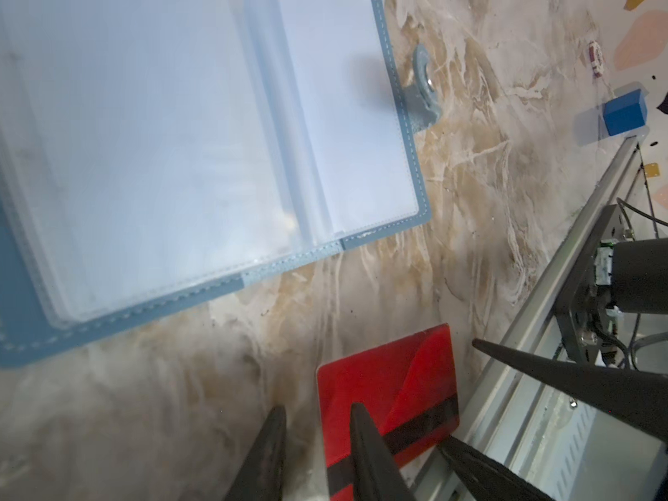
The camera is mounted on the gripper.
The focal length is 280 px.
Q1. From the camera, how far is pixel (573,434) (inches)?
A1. 9.4

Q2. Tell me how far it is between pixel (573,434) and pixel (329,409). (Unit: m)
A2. 0.254

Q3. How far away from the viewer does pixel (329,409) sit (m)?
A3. 0.105

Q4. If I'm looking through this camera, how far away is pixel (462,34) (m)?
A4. 0.191

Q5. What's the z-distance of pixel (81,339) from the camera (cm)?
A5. 6.5

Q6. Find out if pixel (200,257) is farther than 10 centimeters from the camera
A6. no

